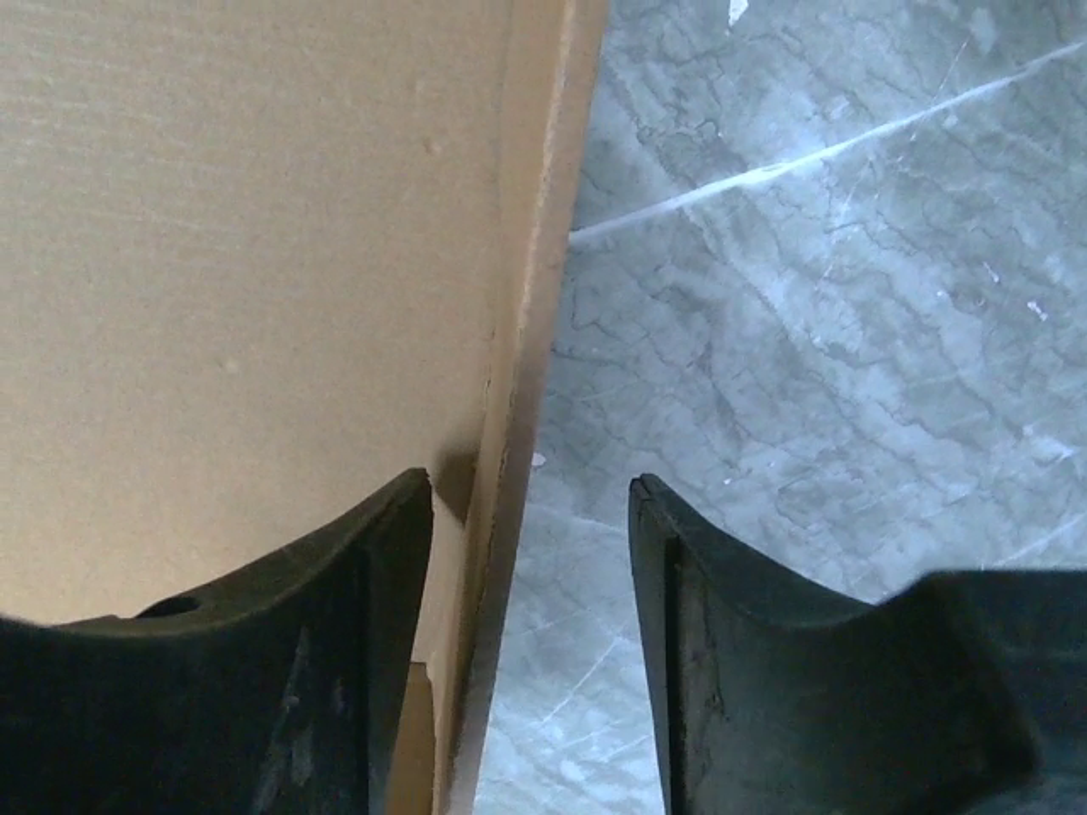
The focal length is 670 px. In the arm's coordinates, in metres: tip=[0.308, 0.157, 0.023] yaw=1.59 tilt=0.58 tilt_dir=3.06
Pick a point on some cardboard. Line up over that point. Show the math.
Cardboard: pixel (289, 213)
Where the gripper would land: (539, 452)
Offset right in the picture ≈ -0.053 m
Offset up in the picture ≈ 0.057 m
Picture right, in the arm's axes = (cos(yaw), sin(yaw)) = (cos(1.59), sin(1.59)) = (-0.019, 1.000)
Picture up, in the arm's axes = (-sin(yaw), cos(yaw)) = (-1.000, -0.019)
Move = offset right × picture right + offset up × picture up = -0.053 × (-0.019, 1.000) + 0.057 × (-1.000, -0.019) = (-0.056, -0.054) m
Goal = tip + move = (0.308, 0.157) + (-0.056, -0.054) = (0.252, 0.103) m
Distance to move = √((-0.056)² + (-0.054)²) = 0.078 m
Lined up already (within 0.02 m)? 0.078 ≥ 0.02, so no
